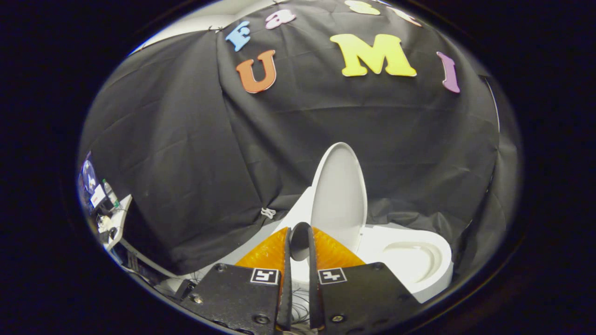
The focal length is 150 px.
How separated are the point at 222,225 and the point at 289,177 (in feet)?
2.476

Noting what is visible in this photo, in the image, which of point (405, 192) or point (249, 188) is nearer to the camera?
point (405, 192)

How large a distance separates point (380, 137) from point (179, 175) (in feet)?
4.158

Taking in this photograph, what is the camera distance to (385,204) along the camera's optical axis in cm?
93.4

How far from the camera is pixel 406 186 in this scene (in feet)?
2.657

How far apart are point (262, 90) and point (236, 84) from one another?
0.240 m

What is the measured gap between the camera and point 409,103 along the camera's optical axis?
1.747 ft

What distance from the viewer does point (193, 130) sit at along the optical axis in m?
0.764

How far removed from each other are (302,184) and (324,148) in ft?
1.393

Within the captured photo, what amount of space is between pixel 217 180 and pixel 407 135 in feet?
4.196

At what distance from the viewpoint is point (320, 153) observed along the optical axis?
0.962 meters

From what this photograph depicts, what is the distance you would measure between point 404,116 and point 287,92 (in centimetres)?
68.9

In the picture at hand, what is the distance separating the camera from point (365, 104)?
65.6 cm

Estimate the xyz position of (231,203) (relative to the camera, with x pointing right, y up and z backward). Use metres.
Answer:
(-0.576, -0.318, -1.092)

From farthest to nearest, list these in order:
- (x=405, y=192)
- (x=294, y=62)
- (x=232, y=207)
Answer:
(x=232, y=207), (x=405, y=192), (x=294, y=62)

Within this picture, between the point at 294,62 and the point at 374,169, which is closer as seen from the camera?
the point at 294,62

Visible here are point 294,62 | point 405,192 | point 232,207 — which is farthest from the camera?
point 232,207

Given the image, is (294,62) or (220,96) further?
(220,96)

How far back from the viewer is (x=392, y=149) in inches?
28.72

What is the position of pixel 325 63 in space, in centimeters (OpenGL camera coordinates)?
(12.2, 64.7, -59.2)

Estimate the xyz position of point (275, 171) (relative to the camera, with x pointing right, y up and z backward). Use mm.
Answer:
(-223, -24, -1254)

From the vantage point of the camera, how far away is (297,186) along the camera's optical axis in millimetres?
1245

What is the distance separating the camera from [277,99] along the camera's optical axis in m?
0.846
